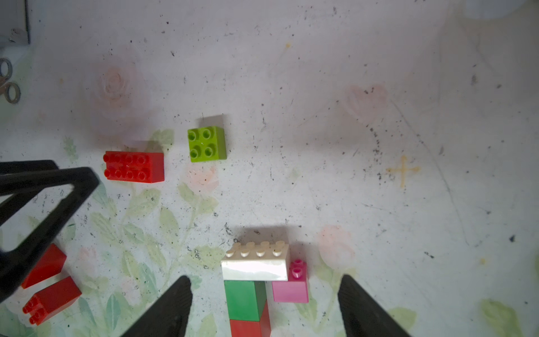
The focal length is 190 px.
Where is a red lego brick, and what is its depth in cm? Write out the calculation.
Location: (130, 166)
Edges: (106, 166), (163, 168)
Size in the image = √((163 - 106)² + (168 - 166)²) = 57 px
Actual size ≈ 6.4 cm
Distance from the camera = focal length × actual size / size in the image = 190 × 6.4 / 57 = 21.3 cm
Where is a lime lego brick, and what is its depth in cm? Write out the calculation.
Location: (206, 138)
Edges: (189, 145), (225, 142)
Size in the image = √((225 - 189)² + (145 - 142)²) = 36 px
Actual size ≈ 3.6 cm
Distance from the camera = focal length × actual size / size in the image = 190 × 3.6 / 36 = 19.0 cm
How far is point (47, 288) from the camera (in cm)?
25.7
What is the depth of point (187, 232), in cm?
22.5
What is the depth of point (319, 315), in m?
0.195
